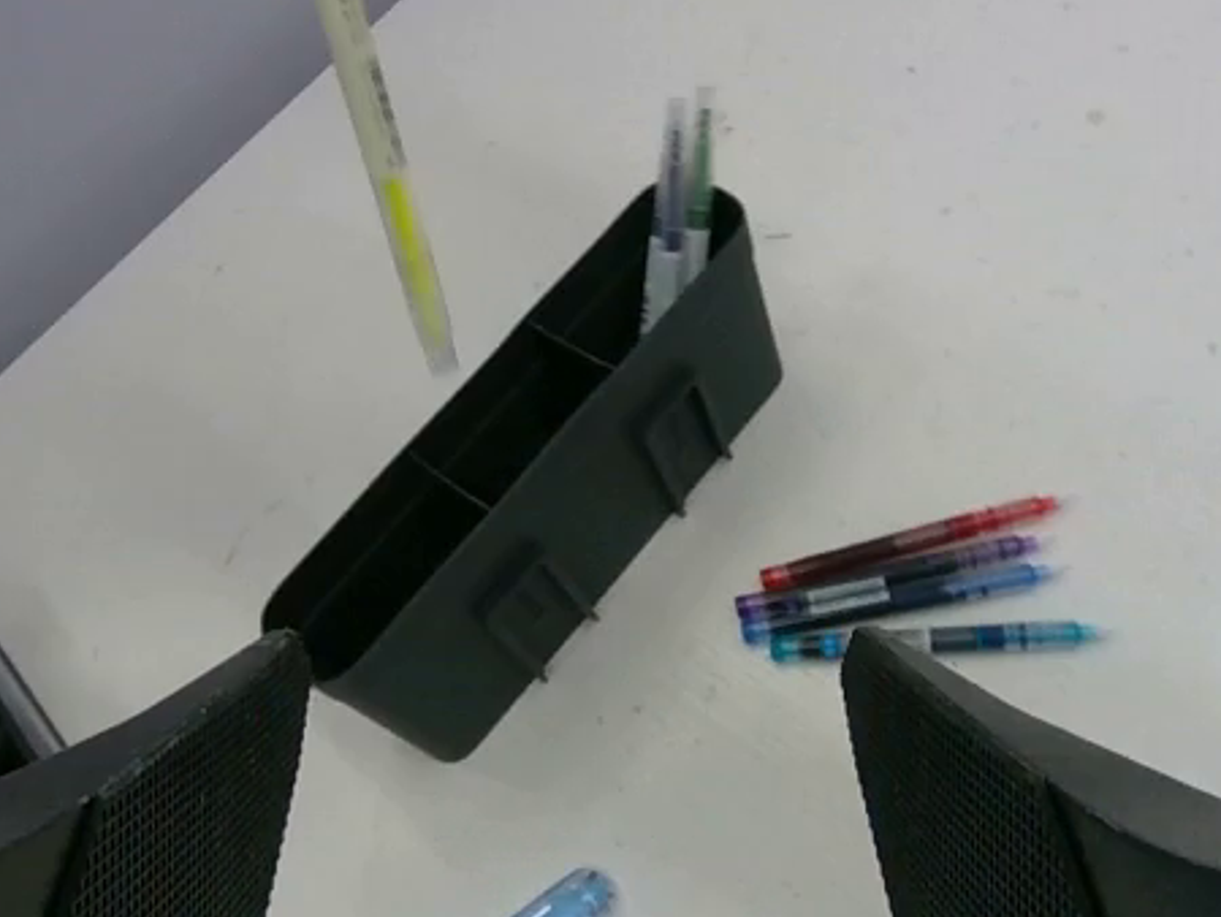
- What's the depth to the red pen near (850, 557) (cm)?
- 42 centimetres.
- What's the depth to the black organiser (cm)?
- 37 centimetres.
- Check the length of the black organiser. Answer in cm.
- 22 centimetres.
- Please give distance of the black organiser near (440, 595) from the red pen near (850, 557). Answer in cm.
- 16 centimetres.
